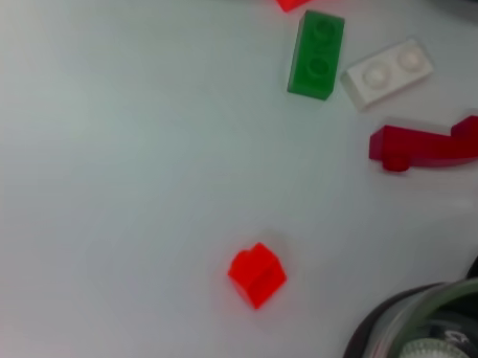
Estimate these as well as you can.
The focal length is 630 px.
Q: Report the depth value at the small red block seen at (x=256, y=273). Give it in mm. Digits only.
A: 218
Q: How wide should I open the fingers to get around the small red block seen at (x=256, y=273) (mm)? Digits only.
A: 19
